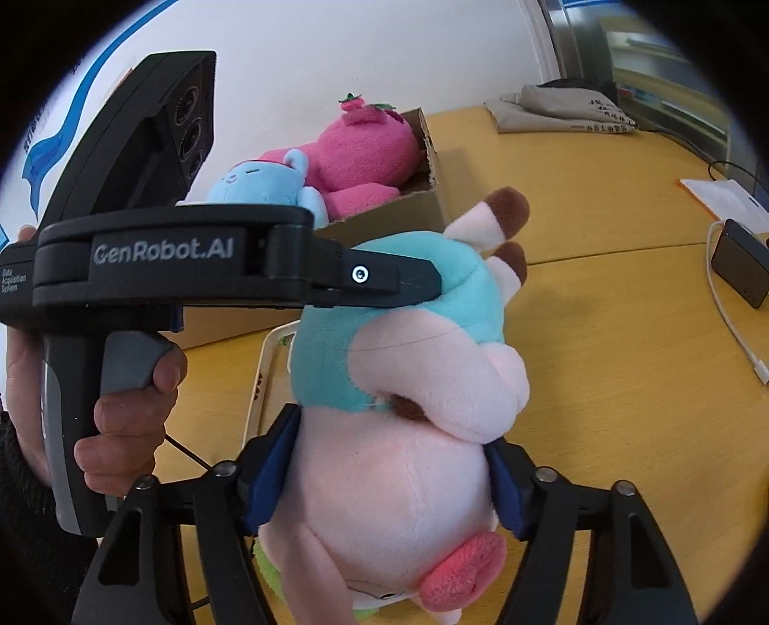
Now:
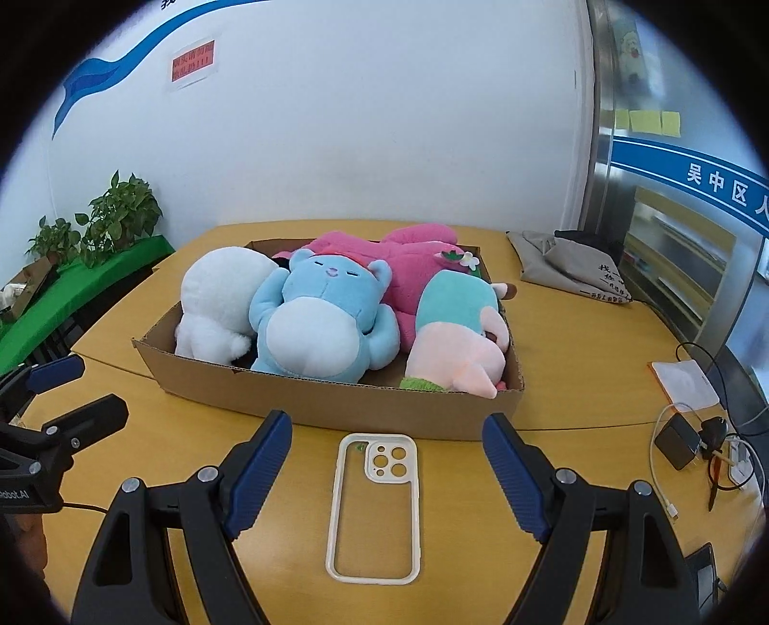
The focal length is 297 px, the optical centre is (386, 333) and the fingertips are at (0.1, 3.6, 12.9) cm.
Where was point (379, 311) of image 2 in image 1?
[299, 195]
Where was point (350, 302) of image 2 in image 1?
[253, 195]
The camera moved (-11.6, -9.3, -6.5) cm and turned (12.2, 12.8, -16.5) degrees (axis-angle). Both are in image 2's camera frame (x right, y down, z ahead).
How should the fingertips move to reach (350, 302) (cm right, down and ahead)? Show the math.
Match in image 1: (253, 195)
Lens distortion: too large to triangulate
Depth by eye ~ 31.8 cm
Right of the camera = (x - centre x) * depth / focal length = (350 - 386) * 31.8 / 297 = -3.9 cm
Down from the camera = (y - centre y) * depth / focal length = (302 - 333) * 31.8 / 297 = -3.3 cm
Offset = (right, down, depth) - fingertips = (-3.9, -3.3, 31.8) - (0.1, 3.6, 12.9) = (-4.0, -6.9, 18.9) cm
If I closed now, would that point be between the fingertips? no
